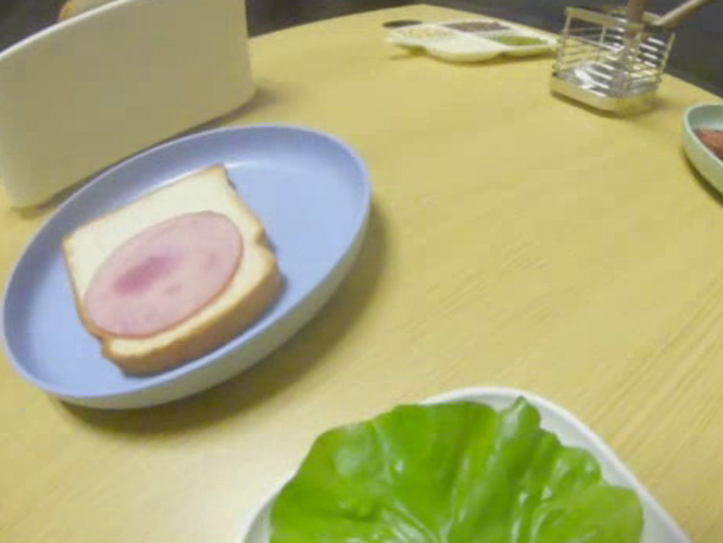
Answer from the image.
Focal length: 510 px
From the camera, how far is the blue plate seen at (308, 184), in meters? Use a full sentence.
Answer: The blue plate seen at (308, 184) has a depth from the camera of 0.297 meters.
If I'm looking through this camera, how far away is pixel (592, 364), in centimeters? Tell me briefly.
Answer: Looking through the camera, pixel (592, 364) is about 20.0 centimeters away.
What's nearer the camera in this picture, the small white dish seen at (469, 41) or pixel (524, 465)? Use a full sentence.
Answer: Between the small white dish seen at (469, 41) and pixel (524, 465), the lens is nearest to pixel (524, 465).
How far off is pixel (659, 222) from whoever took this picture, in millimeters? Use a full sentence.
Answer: From where the picture was taken, pixel (659, 222) is about 274 millimeters away.
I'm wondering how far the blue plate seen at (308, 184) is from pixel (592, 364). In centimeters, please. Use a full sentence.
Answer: The distance of pixel (592, 364) from the blue plate seen at (308, 184) is about 19.2 centimeters.
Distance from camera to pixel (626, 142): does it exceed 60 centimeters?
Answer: No.
